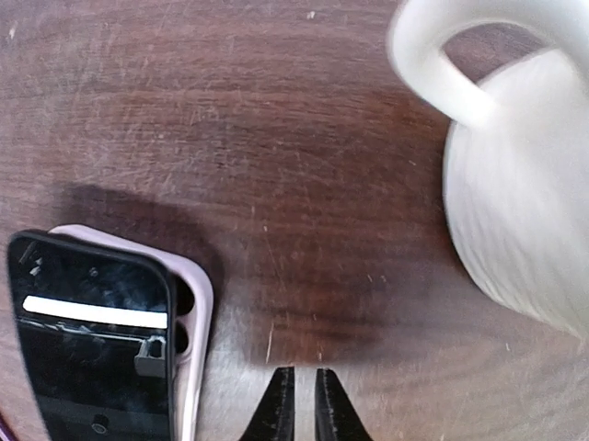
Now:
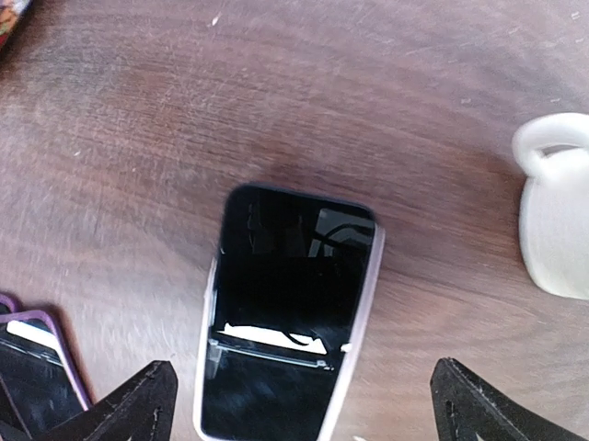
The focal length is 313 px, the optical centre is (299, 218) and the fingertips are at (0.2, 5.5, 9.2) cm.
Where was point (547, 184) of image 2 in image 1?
[470, 124]
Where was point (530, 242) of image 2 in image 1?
[453, 225]
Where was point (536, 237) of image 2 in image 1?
[455, 216]
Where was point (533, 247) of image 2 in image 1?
[456, 233]
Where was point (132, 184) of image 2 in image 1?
out of view
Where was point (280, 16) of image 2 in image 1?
[61, 1]
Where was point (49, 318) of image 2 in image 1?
out of view
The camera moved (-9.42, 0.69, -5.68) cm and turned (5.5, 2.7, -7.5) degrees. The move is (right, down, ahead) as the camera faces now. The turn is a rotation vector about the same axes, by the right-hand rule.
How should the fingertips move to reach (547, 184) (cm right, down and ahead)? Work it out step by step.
Same point in image 1: (470, 124)
Lens distortion: too large to triangulate
Depth ≈ 14.6 cm
Right of the camera ≈ 14.9 cm
Down from the camera ≈ -2.1 cm
Offset = (right, down, depth) - fingertips = (14.9, -2.1, 14.6) - (0.2, 5.5, 9.2) = (14.7, -7.6, 5.4) cm
Between the fingers? no
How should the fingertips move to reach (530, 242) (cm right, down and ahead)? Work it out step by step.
Same point in image 1: (453, 225)
Lens distortion: too large to triangulate
Depth ≈ 15.8 cm
Right of the camera ≈ 14.5 cm
Down from the camera ≈ 1.5 cm
Offset = (right, down, depth) - fingertips = (14.5, 1.5, 15.8) - (0.2, 5.5, 9.2) = (14.3, -4.0, 6.6) cm
Between the fingers? no
